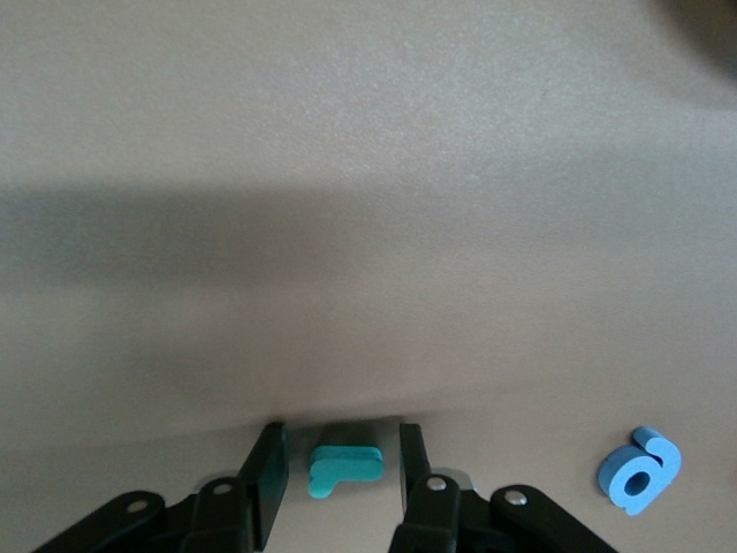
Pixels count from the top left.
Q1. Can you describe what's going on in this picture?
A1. Two black gripper fingers reach in from the bottom edge over a plain, pale greyish surface. A teal piece sits between them, and a blue curved piece with a hole in it lies off to the right. Soft shadows stretch across the otherwise empty surface.

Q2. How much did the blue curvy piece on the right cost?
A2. The photo doesn't show what it cost, so I can't tell.

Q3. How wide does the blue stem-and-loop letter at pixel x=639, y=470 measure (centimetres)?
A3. 3.3

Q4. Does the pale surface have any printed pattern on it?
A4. No, it's plain with soft shadows

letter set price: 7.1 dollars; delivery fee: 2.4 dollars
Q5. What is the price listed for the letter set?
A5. 7.1 dollars

